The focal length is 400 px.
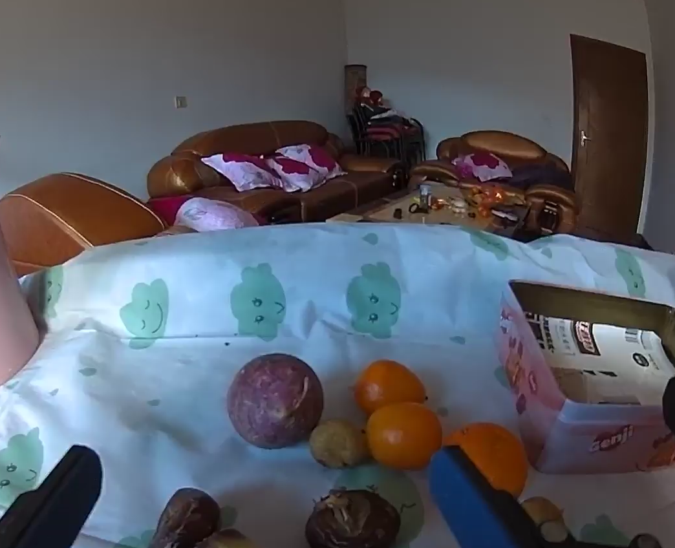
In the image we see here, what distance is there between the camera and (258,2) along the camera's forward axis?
2970 mm

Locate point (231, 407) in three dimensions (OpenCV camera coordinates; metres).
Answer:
(-0.053, 0.067, 0.186)

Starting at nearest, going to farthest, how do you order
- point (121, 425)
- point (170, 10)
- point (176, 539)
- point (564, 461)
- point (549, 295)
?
point (176, 539) → point (564, 461) → point (121, 425) → point (549, 295) → point (170, 10)

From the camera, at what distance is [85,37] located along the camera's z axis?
1.765 meters

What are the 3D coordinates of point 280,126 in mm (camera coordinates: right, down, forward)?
(-441, -1270, 3210)

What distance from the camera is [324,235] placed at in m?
0.337

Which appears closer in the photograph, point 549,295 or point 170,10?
point 549,295

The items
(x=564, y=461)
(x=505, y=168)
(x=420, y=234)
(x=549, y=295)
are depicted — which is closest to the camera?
(x=564, y=461)

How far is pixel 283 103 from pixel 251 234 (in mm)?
3560

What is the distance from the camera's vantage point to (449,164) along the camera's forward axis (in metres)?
3.526

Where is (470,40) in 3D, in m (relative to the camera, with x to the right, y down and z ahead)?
(1.562, -2.592, 3.644)

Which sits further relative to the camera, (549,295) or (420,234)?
(420,234)

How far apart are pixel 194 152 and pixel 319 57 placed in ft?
7.156

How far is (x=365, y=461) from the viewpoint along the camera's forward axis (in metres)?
0.190

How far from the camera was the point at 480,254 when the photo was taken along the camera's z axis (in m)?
0.327

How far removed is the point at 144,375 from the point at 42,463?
0.328ft

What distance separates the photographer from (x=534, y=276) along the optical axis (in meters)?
0.317

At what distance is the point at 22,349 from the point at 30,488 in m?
0.163

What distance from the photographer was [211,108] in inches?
109.99

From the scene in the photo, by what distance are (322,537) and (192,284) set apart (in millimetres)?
233

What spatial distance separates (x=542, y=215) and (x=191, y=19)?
313.1 centimetres

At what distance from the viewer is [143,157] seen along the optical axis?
2.369m
